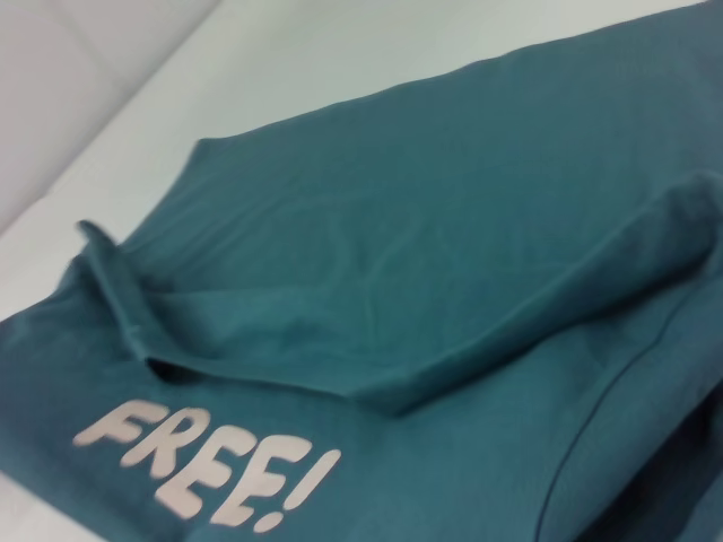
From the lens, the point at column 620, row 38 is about 45.2 cm away.
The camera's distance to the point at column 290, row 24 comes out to 86.2 cm.
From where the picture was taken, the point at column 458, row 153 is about 45.6 cm away.
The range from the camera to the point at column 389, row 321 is 37.4 cm.
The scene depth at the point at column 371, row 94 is 58.9 cm.
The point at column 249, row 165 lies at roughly 61.1 cm from the camera.
